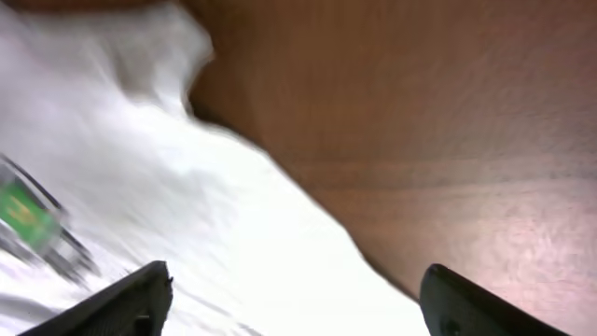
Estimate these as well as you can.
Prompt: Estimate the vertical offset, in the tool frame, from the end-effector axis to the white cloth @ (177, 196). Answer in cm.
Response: down: 5.5

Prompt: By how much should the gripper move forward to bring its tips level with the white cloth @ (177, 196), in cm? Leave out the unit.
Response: 14.4

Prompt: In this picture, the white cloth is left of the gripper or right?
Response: left

